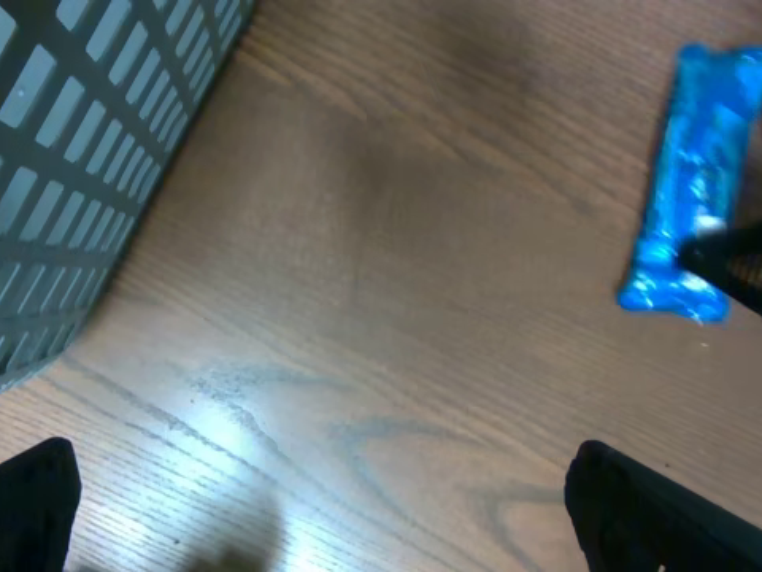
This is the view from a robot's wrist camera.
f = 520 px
The blue packet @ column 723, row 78, left of the hand or right of it?
A) left
B) right

B

Vertically, in the tool's frame, how far is it from the tool tip's line to the blue packet?
A) 4.6 cm up
B) 4.6 cm down

A

Going 20 cm along the direction the fingers point: short of the blue packet still?
A) No
B) Yes

B

